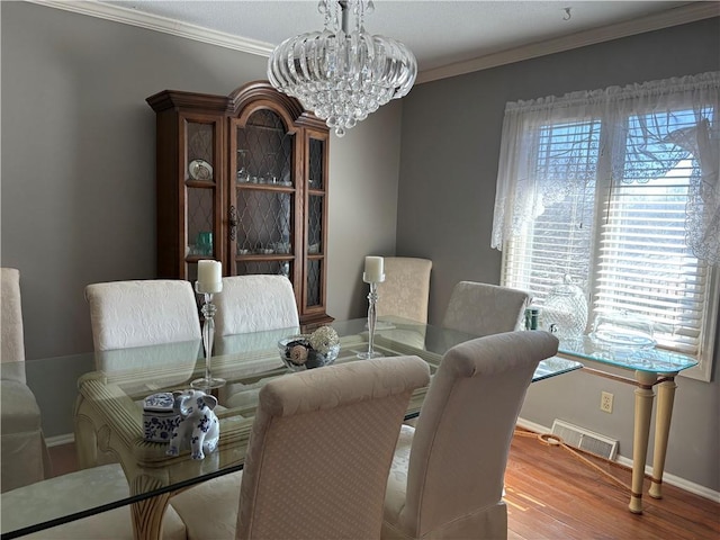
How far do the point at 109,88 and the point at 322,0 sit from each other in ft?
4.65

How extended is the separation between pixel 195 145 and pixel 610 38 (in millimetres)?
2327

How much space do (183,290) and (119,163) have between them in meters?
1.02

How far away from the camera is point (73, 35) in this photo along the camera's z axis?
9.38ft

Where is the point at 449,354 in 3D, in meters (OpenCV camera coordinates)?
(0.23, 0.22, 1.45)

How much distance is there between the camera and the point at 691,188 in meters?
2.68

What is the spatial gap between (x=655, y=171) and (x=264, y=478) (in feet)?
8.23

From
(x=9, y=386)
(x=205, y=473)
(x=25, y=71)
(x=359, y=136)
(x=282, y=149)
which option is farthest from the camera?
(x=359, y=136)

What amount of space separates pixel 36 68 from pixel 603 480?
3.56 m

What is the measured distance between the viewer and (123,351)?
2264 mm

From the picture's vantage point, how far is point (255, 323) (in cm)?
271

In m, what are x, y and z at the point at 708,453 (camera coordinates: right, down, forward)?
(1.72, 0.91, 2.73)

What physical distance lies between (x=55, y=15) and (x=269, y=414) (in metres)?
2.67

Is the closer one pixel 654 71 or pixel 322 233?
pixel 654 71

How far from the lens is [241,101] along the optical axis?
3074mm

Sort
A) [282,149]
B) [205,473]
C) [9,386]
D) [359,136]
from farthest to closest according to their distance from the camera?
[359,136]
[282,149]
[9,386]
[205,473]

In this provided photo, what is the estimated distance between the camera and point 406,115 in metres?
4.21

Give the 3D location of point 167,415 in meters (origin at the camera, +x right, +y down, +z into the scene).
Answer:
(-0.50, 0.38, 1.44)

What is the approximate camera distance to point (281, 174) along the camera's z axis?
3.37 meters

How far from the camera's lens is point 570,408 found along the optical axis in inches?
129

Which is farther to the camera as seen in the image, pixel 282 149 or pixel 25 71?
pixel 282 149

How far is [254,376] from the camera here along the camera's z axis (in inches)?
78.9

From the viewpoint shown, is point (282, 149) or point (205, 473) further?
point (282, 149)
